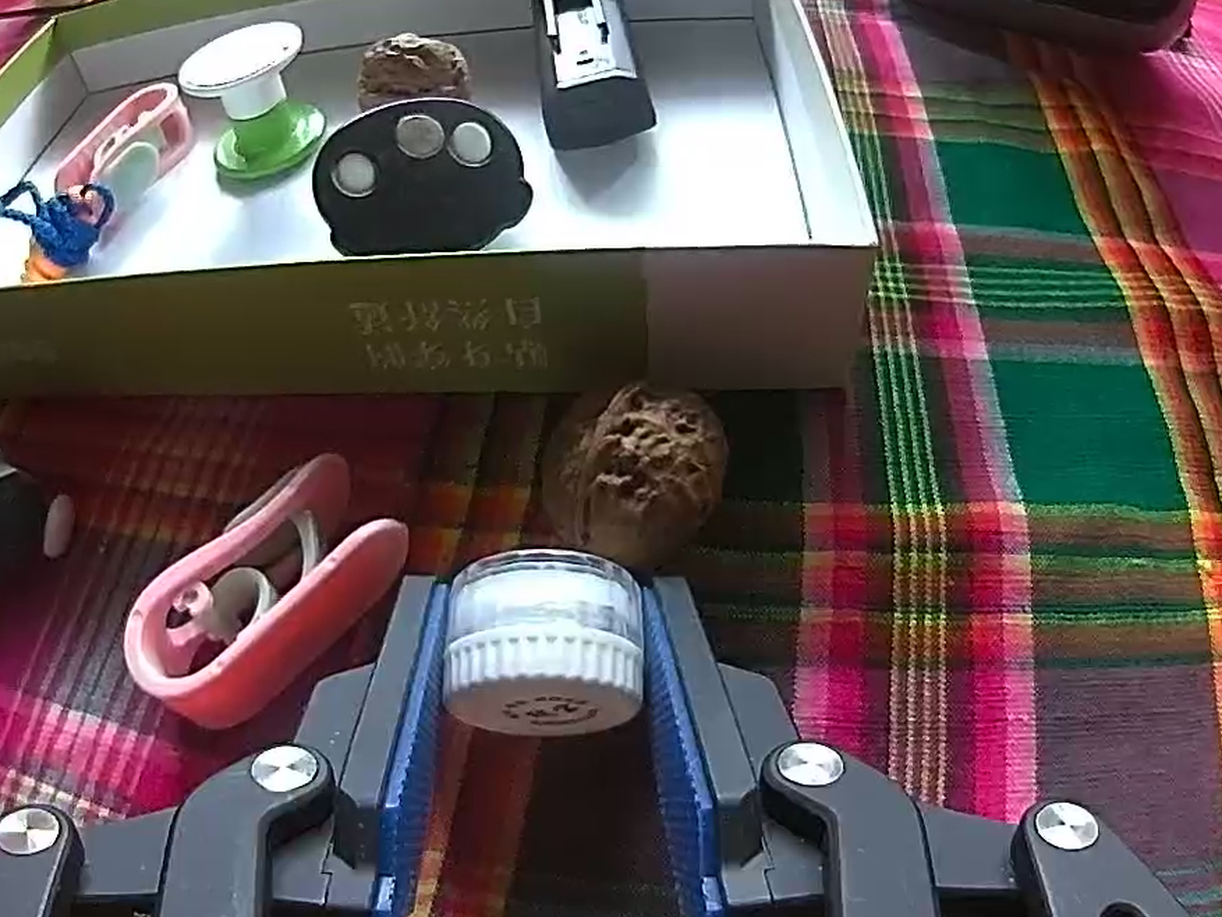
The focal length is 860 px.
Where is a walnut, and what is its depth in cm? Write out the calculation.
Location: (637, 456)
Edge pixels: (551, 439), (718, 502)
Size in the image = sqrt((718 - 551)^2 + (502 - 439)^2) = 178 px
Real size: about 2.7 cm
Depth = focal length * real size / size in the image = 860 * 2.7 / 178 = 13.0 cm
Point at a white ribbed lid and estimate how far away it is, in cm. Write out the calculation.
Location: (544, 626)
Edge pixels: (447, 642), (640, 642)
Size in the image = 640 - 447 = 193 px
Real size: about 2.5 cm
Depth = focal length * real size / size in the image = 860 * 2.5 / 193 = 11.1 cm
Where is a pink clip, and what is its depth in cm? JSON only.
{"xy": [219, 633], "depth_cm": 12.6}
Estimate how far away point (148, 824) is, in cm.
7.3
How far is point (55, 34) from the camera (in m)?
0.252
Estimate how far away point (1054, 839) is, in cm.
6.2
